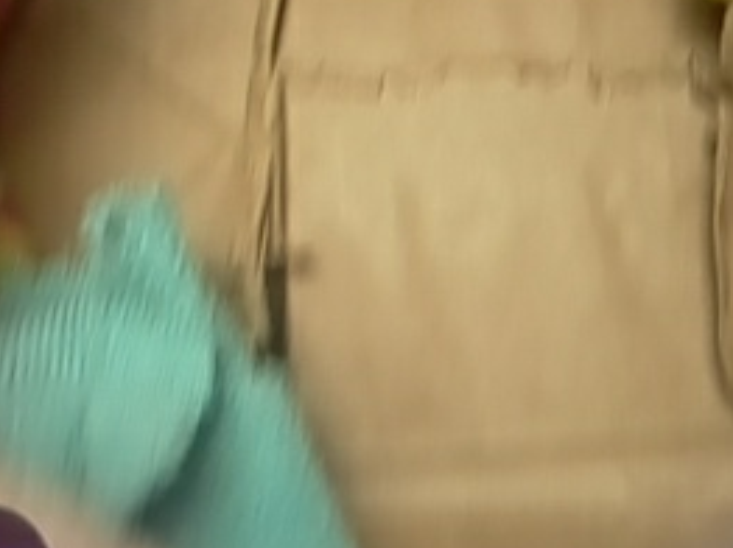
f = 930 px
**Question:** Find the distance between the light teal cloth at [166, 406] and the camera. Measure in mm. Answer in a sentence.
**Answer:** The light teal cloth at [166, 406] sits 163 mm from the camera.

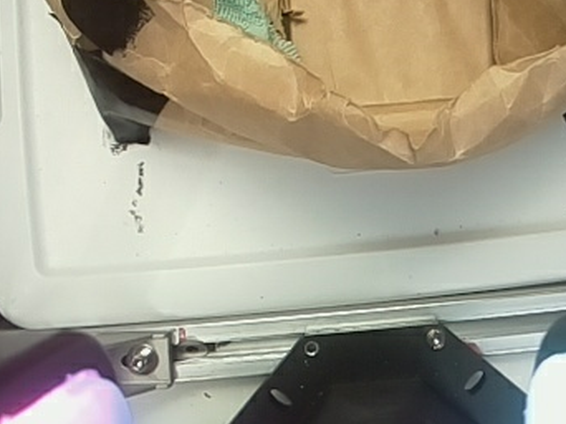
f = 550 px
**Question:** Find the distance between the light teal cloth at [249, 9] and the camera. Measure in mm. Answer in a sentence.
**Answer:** The light teal cloth at [249, 9] sits 219 mm from the camera.

